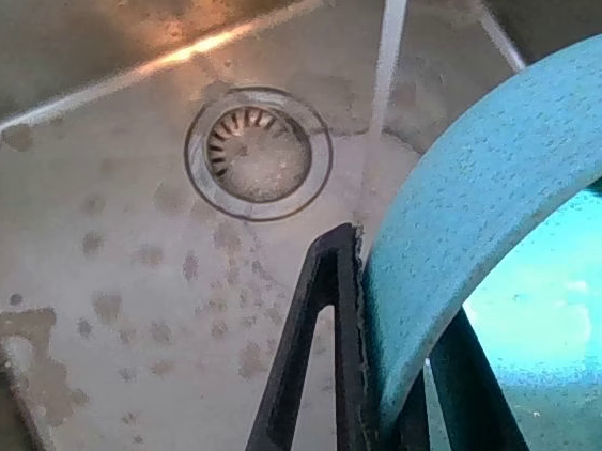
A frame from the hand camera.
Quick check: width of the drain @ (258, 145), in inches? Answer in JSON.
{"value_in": 4.5}

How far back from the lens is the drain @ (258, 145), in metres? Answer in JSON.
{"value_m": 0.557}

